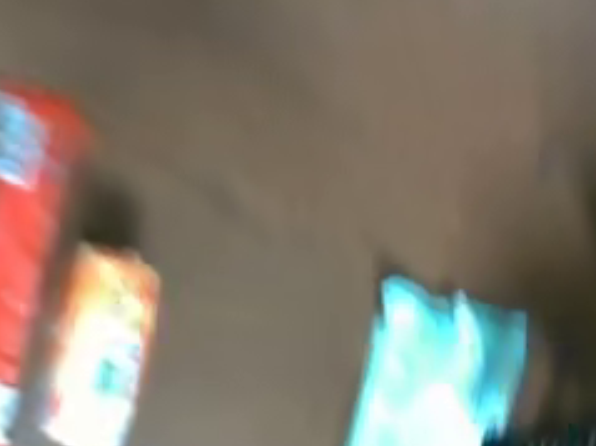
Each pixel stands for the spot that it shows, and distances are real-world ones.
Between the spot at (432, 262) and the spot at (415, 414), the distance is 8 centimetres.
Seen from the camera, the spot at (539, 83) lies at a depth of 46 centimetres.
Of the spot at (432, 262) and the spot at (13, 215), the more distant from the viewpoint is the spot at (432, 262).
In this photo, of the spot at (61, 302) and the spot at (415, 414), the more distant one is the spot at (415, 414).
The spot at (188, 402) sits 36 centimetres from the camera.
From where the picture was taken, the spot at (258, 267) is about 38 centimetres away.
